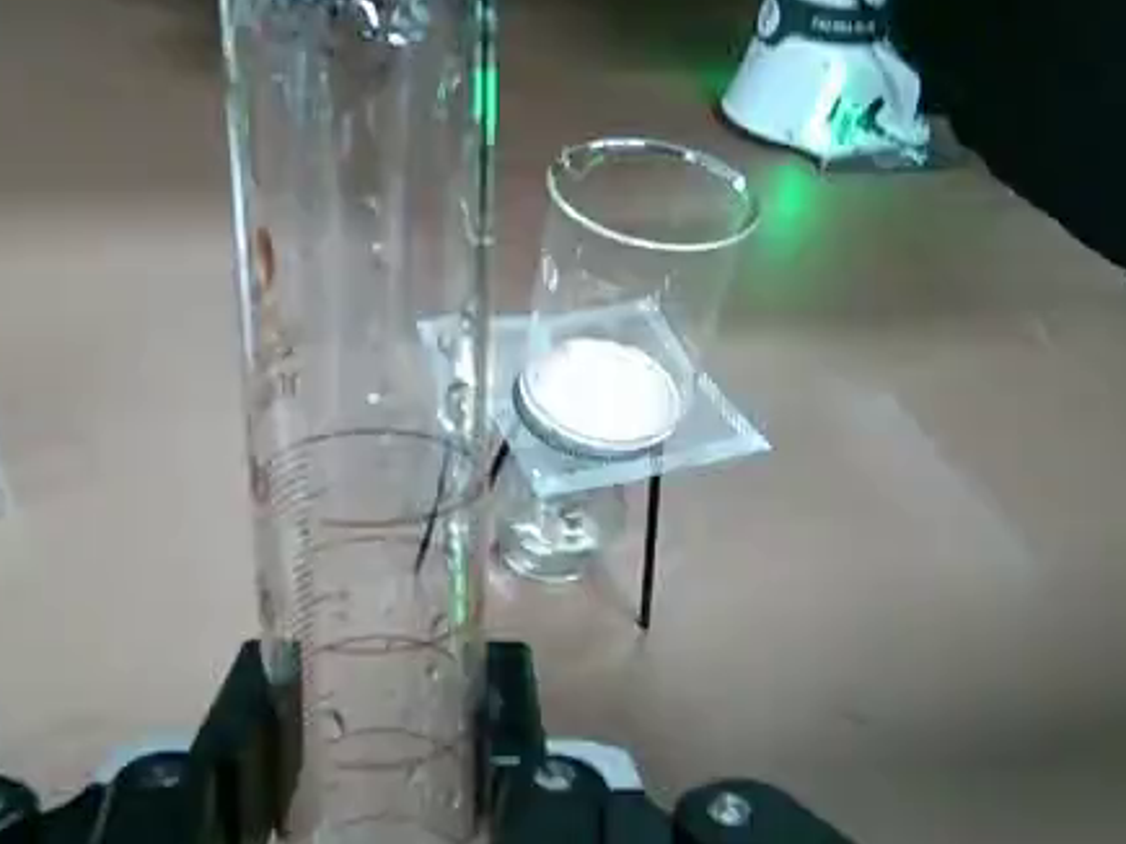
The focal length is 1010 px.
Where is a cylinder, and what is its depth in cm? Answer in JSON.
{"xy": [361, 60], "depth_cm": 10.7}
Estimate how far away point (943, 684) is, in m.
0.545
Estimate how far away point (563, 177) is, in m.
0.450
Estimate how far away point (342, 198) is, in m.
0.112
